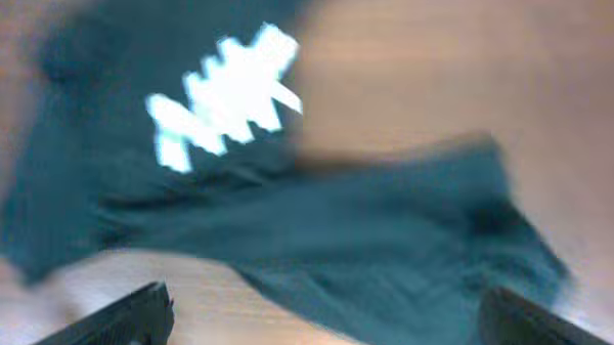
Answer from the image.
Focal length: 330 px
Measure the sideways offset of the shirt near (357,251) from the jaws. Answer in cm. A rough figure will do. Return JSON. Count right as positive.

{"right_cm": 3}

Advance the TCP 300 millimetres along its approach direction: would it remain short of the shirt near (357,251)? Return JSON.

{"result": false}

